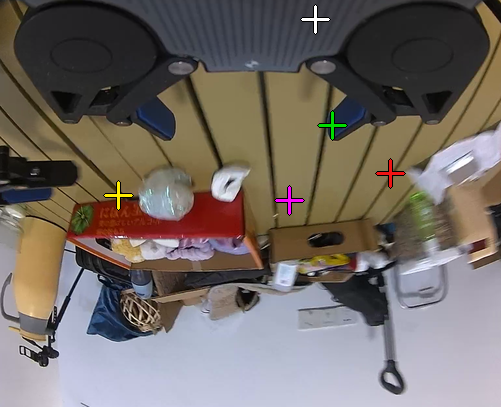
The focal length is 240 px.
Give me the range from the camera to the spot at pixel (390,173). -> 30.9cm
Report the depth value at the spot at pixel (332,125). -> 12.7cm
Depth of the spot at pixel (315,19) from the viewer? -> 4.0cm
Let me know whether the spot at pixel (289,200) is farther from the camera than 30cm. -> Yes
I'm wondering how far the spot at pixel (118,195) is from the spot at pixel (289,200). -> 27.3cm
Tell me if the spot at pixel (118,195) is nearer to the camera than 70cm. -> Yes
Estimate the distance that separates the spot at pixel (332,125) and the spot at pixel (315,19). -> 9.3cm
